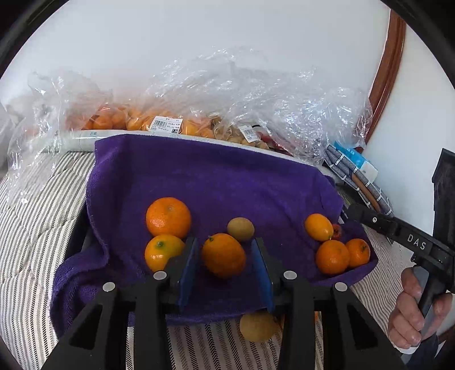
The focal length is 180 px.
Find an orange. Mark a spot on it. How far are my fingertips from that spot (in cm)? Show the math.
Where the fingertips would meet: pixel (224, 242), depth ≈ 13.1 cm
Orange: pixel (168, 215), depth ≈ 13.5 cm
Ahead = object depth - fingertip depth = 13.5 - 13.1 = 0.4 cm
Right of the fingertips ≈ -4.5 cm
Down from the fingertips ≈ -2.0 cm
Straight-line distance = √(ahead² + right² + down²) = √(0.4² + (-4.5)² + (-2.0)²) = 4.9 cm
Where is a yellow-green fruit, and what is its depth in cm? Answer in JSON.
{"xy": [258, 326], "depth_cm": 9.6}
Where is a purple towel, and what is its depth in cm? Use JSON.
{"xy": [221, 184], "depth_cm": 22.7}
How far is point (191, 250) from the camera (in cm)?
10.0
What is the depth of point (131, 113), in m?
0.274
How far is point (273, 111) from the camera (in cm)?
32.7
